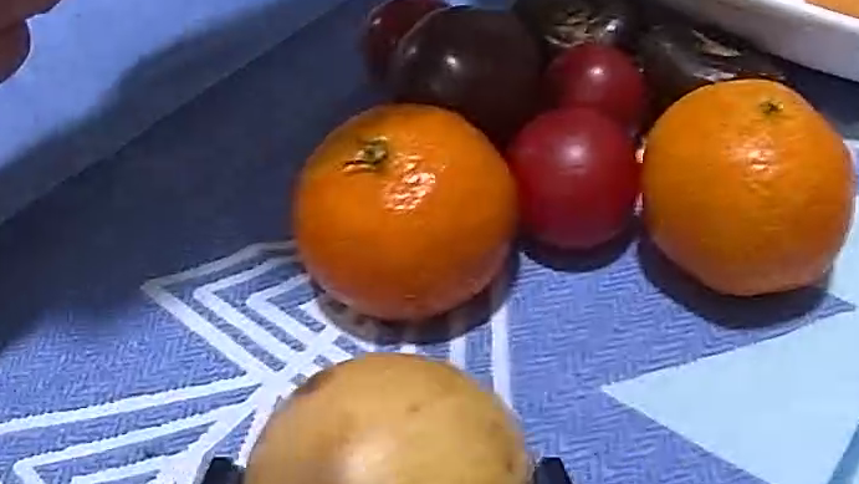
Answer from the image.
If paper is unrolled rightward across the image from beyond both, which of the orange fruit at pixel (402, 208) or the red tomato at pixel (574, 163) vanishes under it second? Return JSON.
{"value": "the red tomato"}
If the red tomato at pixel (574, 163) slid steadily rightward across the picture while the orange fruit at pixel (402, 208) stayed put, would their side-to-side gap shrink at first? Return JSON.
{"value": "no"}
